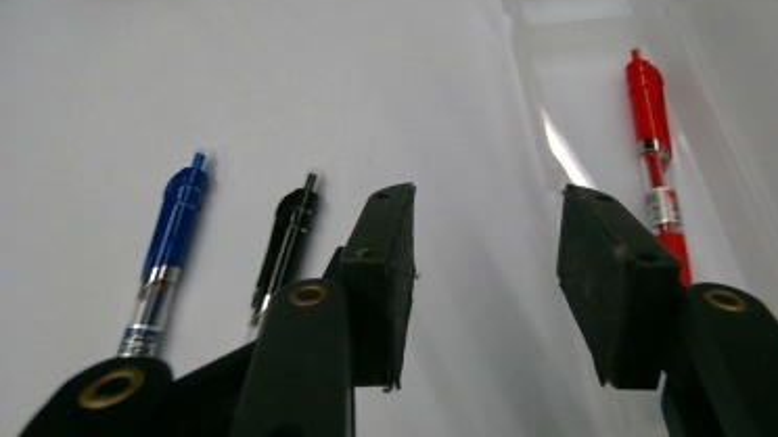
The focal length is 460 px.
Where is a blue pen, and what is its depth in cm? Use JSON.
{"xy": [187, 189], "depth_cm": 19.1}
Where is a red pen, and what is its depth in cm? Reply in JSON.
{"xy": [641, 74], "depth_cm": 20.8}
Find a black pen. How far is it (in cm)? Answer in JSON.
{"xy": [298, 205], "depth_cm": 18.7}
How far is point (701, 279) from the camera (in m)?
0.176
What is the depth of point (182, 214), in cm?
18.7
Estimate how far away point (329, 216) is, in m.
0.193
